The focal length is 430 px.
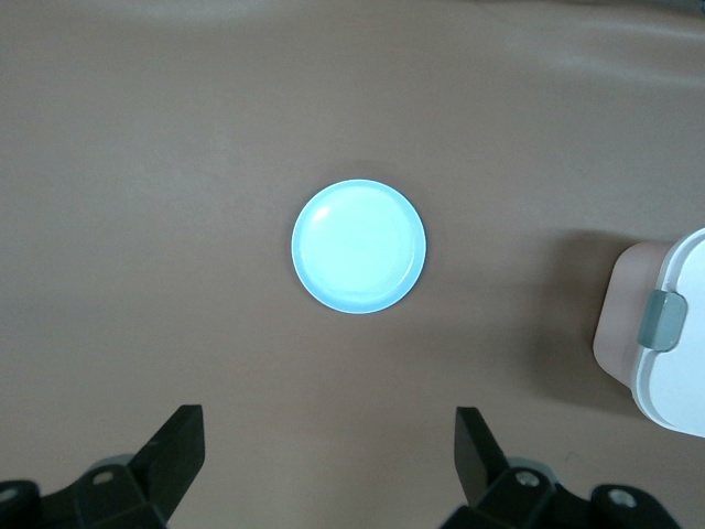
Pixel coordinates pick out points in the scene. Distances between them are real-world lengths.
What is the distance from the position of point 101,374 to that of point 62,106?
15.20 inches

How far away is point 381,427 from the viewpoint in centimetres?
63.6

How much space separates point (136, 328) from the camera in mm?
621

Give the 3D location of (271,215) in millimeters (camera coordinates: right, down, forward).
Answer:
(-120, -76, 606)

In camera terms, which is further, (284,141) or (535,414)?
(535,414)

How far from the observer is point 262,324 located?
621mm

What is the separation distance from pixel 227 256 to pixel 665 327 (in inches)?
21.63

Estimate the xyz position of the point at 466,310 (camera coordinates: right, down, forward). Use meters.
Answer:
(0.160, 0.059, 0.619)

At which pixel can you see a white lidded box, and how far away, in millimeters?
(672, 353), 467 millimeters

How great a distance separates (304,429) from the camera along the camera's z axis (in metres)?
0.64

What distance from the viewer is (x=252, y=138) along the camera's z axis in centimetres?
59.5

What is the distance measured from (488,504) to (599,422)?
663mm

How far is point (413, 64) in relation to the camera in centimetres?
58.6

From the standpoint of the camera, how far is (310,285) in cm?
60.3

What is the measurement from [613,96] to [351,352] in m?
0.52

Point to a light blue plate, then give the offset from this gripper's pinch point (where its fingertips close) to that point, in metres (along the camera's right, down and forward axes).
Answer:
(358,246), offset (0.014, -0.095, 0.441)

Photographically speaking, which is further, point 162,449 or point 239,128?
point 239,128

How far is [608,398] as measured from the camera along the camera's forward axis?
0.63m

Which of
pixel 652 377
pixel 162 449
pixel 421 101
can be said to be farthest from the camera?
pixel 421 101
